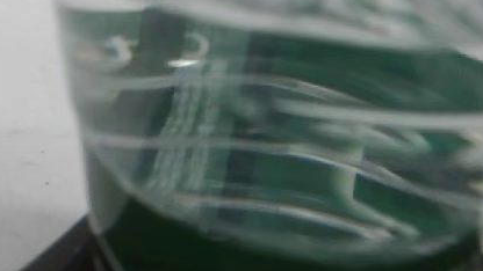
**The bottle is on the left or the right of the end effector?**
right

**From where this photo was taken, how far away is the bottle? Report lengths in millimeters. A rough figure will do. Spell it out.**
two hundred sixty-one millimetres

